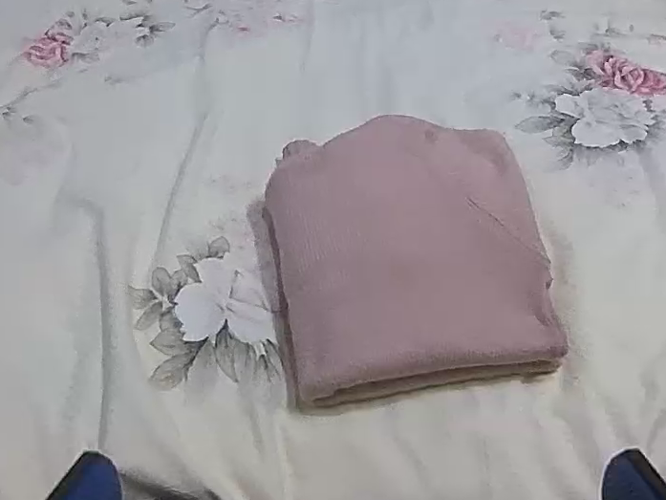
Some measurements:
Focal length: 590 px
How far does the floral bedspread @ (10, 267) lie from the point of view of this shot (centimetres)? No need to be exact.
46 cm.

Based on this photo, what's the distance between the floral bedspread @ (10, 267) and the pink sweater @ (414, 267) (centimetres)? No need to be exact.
36 cm.

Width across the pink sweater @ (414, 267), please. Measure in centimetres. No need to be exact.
22 cm.

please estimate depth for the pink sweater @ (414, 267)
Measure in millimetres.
468 mm.

